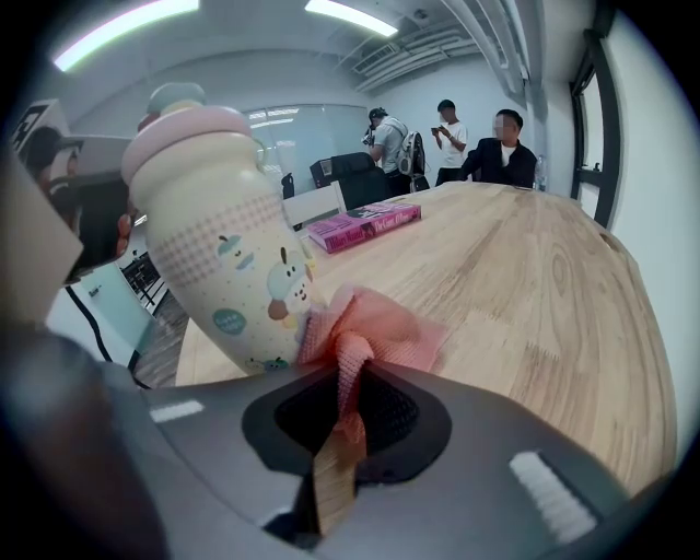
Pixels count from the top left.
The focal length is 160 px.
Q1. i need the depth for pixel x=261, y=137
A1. ~77.4 inches

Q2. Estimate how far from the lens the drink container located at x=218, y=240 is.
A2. ~1.9 inches

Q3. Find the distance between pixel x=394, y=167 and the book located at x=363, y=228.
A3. ~62.2 inches

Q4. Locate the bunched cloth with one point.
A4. x=365, y=329

